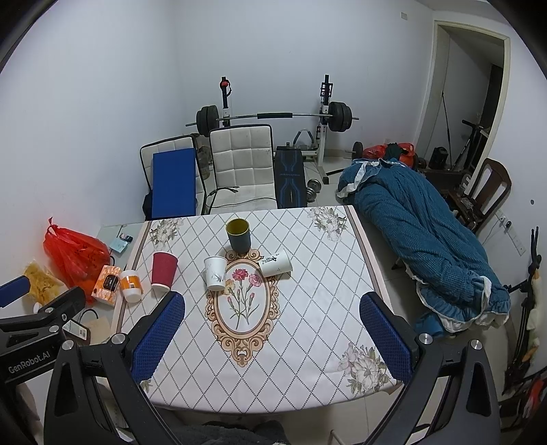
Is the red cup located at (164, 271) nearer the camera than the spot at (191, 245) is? Yep
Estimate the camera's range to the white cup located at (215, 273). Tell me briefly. Roughly 60.5 cm from the viewpoint.
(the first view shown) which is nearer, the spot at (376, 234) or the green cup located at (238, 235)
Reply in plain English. The green cup located at (238, 235), by the look of it.
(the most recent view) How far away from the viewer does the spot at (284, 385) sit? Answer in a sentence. The camera is 44.0 cm from the spot at (284, 385).
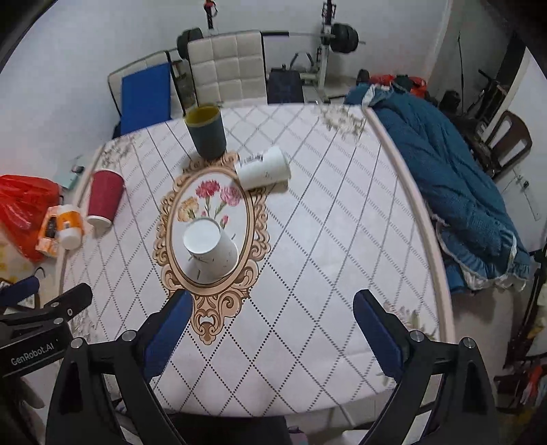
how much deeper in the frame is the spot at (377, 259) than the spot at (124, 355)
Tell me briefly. Roughly 28.3 cm farther from the camera.
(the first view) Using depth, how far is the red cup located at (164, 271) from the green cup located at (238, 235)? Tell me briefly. About 27.0 cm.
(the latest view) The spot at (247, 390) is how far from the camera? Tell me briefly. 26.0 cm or so.
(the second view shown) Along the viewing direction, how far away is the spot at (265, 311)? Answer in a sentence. I'd say 31.5 cm.
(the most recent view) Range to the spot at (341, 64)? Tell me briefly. About 173.8 cm.
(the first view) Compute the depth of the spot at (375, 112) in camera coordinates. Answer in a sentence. It's 211.2 cm away.
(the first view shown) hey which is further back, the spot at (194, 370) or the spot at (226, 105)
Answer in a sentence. The spot at (226, 105) is more distant.
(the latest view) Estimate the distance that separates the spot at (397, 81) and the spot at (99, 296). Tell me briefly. Approximately 270.4 cm.
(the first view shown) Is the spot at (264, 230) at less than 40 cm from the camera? Nope
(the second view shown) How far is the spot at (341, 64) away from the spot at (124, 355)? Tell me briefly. Looks like 272.6 cm.
